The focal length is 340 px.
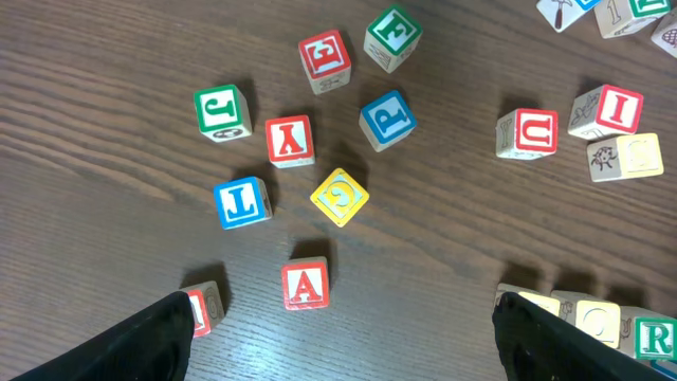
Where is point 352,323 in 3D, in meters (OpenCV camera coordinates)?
(0.009, 0.099, 0.258)

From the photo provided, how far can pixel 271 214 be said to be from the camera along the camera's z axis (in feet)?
0.844

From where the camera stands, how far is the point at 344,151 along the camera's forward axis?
267mm

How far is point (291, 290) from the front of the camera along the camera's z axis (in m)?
0.229

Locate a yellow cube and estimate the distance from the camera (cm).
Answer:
(339,198), 23.4 cm

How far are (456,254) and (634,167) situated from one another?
137 millimetres

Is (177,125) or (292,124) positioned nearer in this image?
(292,124)

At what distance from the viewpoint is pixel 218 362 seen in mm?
255

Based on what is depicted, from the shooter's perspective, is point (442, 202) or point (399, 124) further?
point (442, 202)

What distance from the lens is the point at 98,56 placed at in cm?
26.9

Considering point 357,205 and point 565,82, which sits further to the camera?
point 565,82

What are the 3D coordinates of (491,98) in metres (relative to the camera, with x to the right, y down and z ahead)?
(0.119, -0.073, 0.272)

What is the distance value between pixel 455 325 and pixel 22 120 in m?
0.369

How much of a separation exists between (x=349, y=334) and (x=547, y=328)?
8.10 inches

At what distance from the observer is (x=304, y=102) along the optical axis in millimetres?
269

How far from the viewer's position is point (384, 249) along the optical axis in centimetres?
26.2

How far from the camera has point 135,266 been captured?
0.847ft

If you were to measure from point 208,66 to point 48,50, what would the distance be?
0.128 m
